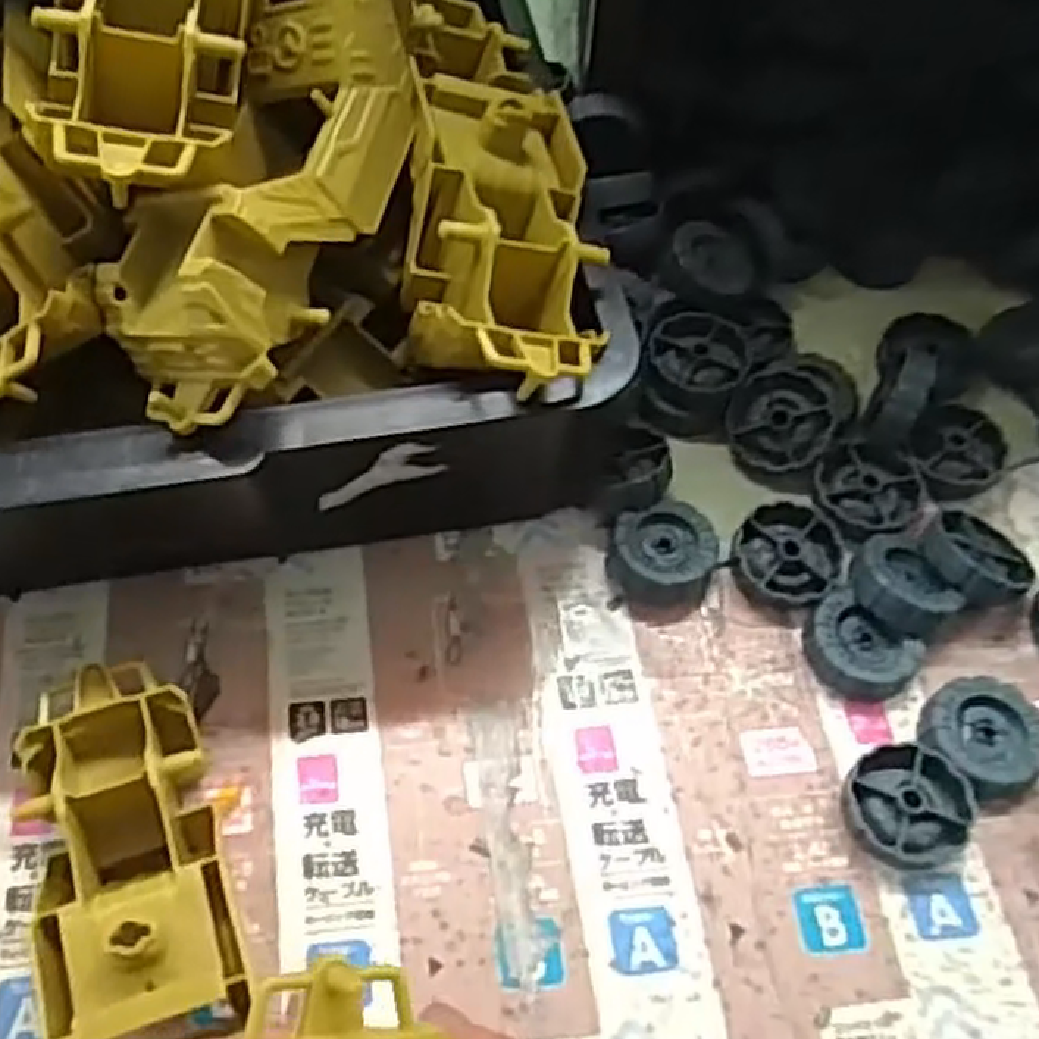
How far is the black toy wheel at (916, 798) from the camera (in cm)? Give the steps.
Endpoints: (841, 807), (975, 807)
True size ≈ 4.4 cm
Size in the image = 975 - 841 = 134 px
Focal length ≈ 1170 px
Distance = focal length * true size / size in the image = 1170 * 4.4 / 134 = 38.4 cm
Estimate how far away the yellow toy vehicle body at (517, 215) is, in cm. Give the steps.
Endpoints: (538, 88), (519, 397)
True size ≈ 9.9 cm
Size in the image = sqrt((538 - 519)^2 + (397 - 88)^2) = 310 px
Distance = focal length * true size / size in the image = 1170 * 9.9 / 310 = 37.4 cm
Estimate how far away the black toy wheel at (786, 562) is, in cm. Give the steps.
Endpoints: (729, 557), (843, 556)
True size ≈ 4.2 cm
Size in the image = sqrt((843 - 729)^2 + (557 - 556)^2) = 114 px
Distance = focal length * true size / size in the image = 1170 * 4.2 / 114 = 43.1 cm
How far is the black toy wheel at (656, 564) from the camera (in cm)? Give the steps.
Endpoints: (664, 499), (663, 616)
True size ≈ 4.3 cm
Size in the image = sqrt((664 - 663)^2 + (616 - 499)^2) = 117 px
Distance = focal length * true size / size in the image = 1170 * 4.3 / 117 = 43.0 cm
